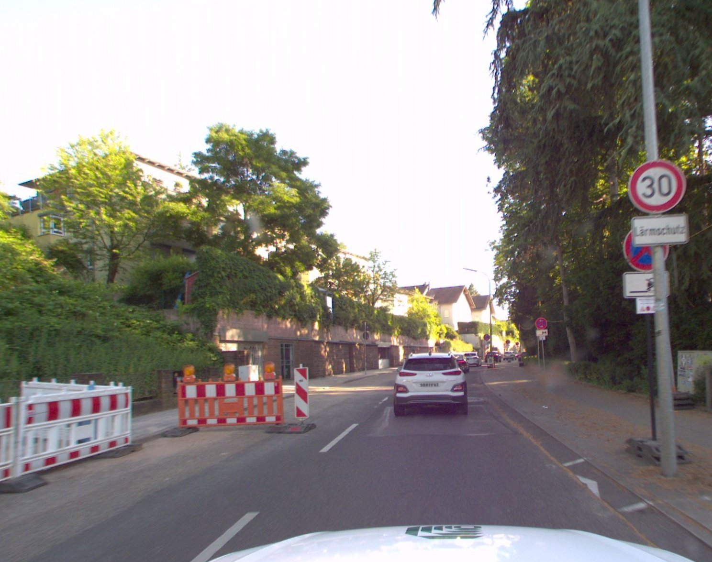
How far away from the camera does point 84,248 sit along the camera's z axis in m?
37.2

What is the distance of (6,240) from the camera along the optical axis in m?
25.9

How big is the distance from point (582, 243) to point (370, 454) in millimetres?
10704

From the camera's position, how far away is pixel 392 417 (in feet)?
35.6

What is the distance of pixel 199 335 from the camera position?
21596 mm

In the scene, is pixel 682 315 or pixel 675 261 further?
pixel 682 315

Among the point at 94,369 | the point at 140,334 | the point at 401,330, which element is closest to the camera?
the point at 94,369

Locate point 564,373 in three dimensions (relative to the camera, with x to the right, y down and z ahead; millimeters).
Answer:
(10001, 4267, 20482)

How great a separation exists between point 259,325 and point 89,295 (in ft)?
23.0

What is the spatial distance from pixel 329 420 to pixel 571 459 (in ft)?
20.5

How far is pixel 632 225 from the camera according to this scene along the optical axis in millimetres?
4906

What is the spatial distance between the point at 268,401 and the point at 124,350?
4294mm

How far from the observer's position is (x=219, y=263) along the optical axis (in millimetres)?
22520

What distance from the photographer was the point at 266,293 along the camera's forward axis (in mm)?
25283

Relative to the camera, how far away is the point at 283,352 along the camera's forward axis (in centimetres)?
2946

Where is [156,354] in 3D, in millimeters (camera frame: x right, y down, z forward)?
(-6202, 2408, 16012)

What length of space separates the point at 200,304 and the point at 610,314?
16.8 metres

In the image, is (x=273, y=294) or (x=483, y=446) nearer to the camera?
(x=483, y=446)

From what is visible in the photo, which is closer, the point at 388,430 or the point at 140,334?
the point at 388,430

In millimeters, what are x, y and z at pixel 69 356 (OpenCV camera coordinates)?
(-7906, 2222, 14606)

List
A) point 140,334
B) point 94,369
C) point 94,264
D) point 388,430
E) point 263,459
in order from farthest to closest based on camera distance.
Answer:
point 94,264 → point 140,334 → point 94,369 → point 388,430 → point 263,459

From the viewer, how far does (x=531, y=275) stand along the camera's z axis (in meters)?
30.5

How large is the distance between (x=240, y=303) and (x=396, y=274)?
99.2 ft
